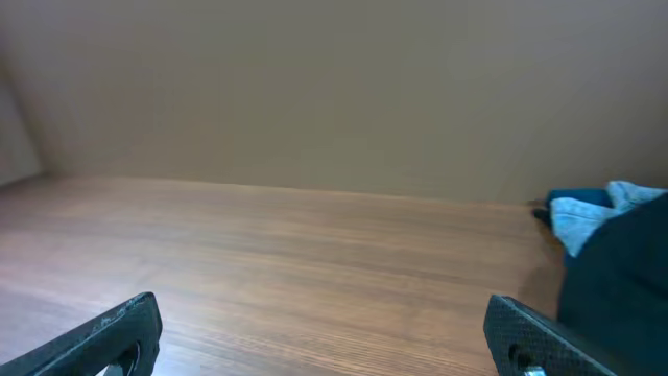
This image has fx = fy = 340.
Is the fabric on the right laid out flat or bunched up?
The fabric on the right is bunched up in a heap.
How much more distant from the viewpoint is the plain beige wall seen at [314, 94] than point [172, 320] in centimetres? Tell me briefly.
Just about 22.2cm.
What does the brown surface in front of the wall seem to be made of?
It seems to be made of wood, or something with a wood-grain finish.
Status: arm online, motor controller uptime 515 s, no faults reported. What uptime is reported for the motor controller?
The motor controller uptime is reported as 515 s.
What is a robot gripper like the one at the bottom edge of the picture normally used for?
It is normally used for grasping and holding objects.
